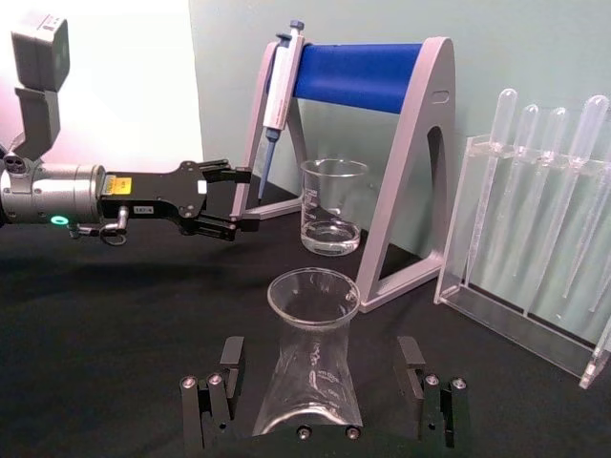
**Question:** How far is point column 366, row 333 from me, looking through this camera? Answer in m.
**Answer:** 0.37 m

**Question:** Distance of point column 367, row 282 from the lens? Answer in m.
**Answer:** 0.40 m

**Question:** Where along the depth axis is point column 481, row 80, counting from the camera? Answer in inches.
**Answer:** 16 in

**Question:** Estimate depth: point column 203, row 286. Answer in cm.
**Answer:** 44 cm

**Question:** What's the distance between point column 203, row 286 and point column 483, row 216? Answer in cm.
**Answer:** 32 cm

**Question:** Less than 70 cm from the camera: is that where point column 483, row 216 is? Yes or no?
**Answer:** yes

